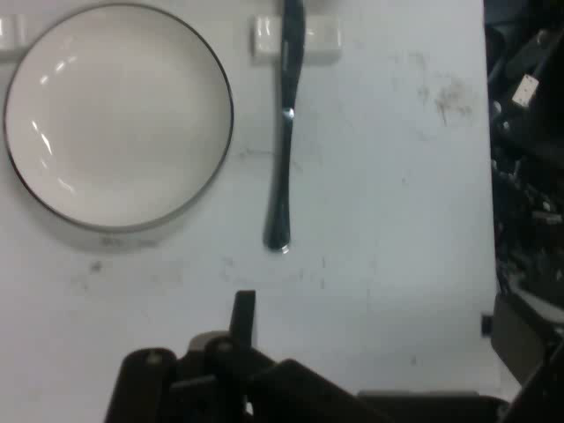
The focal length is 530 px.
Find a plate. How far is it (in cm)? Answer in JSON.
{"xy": [119, 115], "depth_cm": 44.5}
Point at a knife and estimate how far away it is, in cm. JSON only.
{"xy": [285, 122], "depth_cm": 44.7}
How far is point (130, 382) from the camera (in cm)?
11.1
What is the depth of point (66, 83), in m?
0.444
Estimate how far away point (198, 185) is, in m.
0.438
